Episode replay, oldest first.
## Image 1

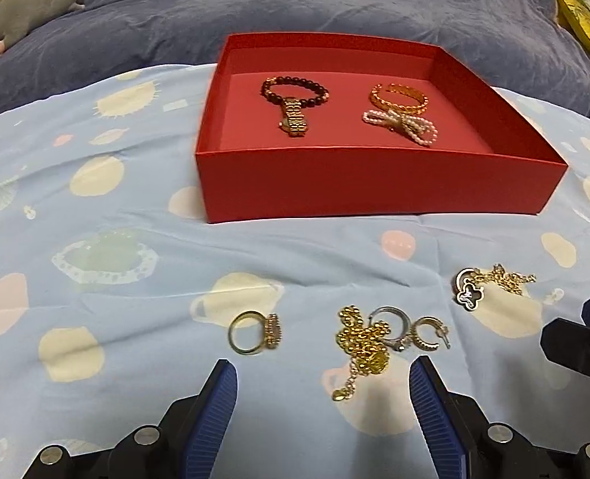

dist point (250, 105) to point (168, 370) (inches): 9.5
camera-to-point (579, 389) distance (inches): 5.1
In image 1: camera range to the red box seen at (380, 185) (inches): 7.5
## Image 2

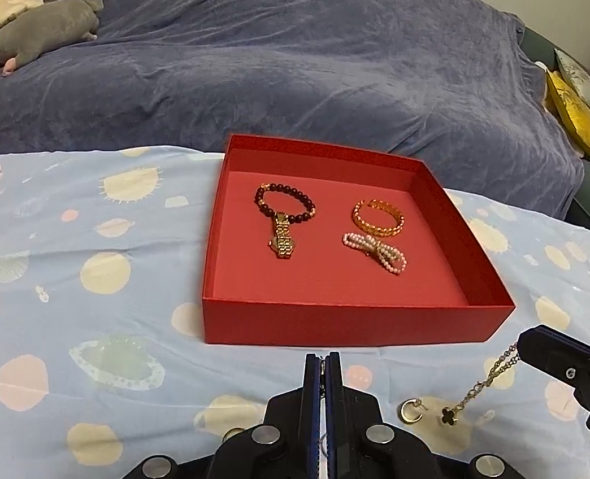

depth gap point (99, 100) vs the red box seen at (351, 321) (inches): 19.8
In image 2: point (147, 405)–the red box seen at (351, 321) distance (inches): 5.6
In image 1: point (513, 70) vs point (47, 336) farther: point (513, 70)
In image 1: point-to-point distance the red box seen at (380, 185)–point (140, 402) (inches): 6.4
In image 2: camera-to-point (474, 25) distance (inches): 46.1
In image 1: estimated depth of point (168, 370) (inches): 5.4
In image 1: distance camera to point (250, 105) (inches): 11.9
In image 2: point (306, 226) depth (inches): 13.8
